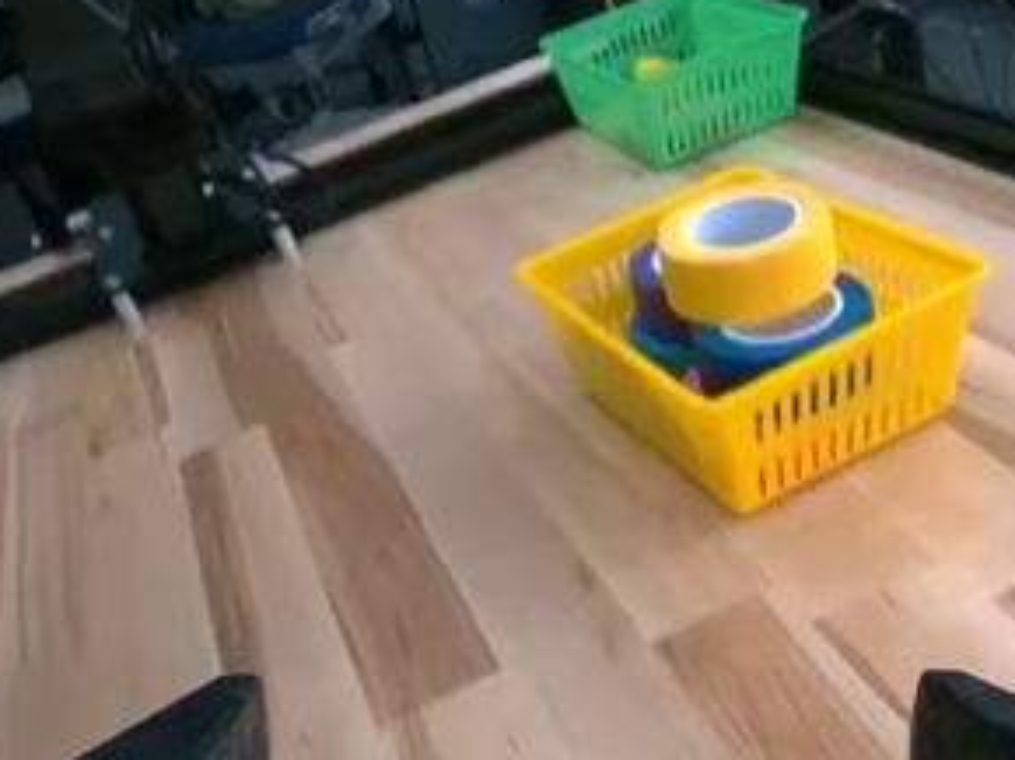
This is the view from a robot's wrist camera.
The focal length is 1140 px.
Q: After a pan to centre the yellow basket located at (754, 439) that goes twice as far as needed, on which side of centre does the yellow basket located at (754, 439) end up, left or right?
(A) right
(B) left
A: B
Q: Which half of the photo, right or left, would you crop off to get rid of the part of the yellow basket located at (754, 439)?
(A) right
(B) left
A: A
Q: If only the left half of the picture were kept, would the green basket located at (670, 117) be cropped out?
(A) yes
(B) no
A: A
